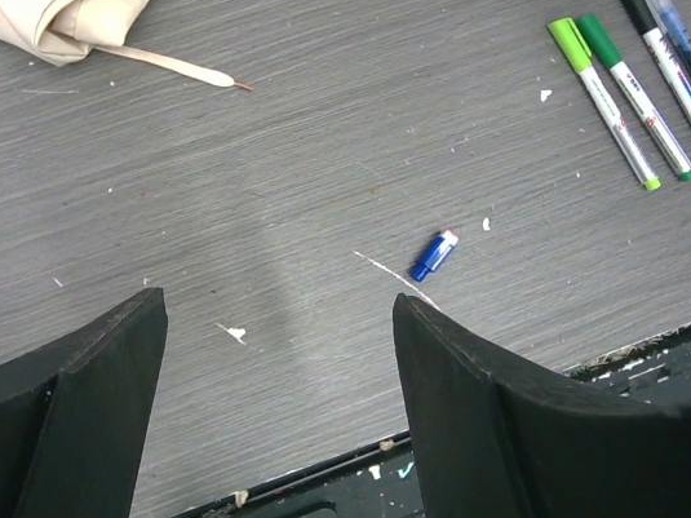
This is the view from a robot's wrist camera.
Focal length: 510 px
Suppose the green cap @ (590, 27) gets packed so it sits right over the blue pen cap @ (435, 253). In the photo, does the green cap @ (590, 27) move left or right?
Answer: Left
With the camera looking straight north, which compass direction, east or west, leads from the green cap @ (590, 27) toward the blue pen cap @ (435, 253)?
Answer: West
